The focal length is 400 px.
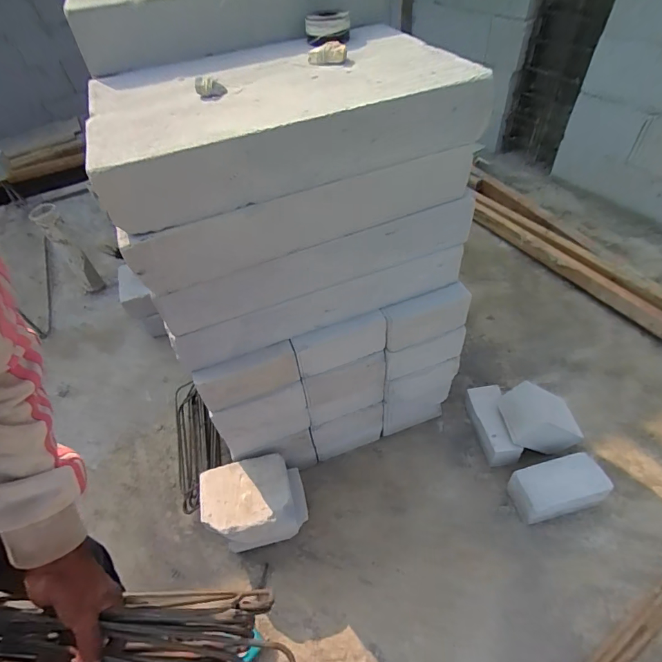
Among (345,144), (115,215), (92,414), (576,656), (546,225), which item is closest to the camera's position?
(115,215)

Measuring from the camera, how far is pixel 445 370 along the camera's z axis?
100.4 centimetres

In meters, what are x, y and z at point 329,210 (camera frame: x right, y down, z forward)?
(-0.002, -0.198, 0.662)

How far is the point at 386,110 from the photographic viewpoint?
1.938 feet

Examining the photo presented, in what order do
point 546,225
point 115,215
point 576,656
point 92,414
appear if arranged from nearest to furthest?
point 115,215 < point 576,656 < point 92,414 < point 546,225

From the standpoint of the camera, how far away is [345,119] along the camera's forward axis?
565mm

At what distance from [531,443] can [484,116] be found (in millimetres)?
797

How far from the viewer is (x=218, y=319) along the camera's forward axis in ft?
2.330

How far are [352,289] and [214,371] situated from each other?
30.6cm

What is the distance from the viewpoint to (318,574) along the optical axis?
980mm

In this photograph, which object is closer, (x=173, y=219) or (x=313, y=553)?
(x=173, y=219)

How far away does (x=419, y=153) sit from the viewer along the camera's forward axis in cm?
65.9

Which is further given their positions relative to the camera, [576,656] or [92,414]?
[92,414]

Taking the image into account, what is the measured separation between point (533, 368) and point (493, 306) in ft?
1.029

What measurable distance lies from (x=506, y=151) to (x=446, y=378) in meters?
1.953

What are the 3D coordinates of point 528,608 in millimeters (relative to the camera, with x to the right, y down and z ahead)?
(441, 620, 900)

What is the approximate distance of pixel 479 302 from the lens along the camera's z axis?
5.052 feet

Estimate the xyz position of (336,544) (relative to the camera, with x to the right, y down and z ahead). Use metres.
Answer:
(0.015, 0.541, 1.022)

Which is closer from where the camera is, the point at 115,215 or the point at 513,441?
the point at 115,215

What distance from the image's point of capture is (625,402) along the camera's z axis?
1.229 metres

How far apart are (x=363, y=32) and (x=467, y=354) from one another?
971 millimetres

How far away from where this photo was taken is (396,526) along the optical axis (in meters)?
1.039

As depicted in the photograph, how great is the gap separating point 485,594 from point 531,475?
0.298 meters
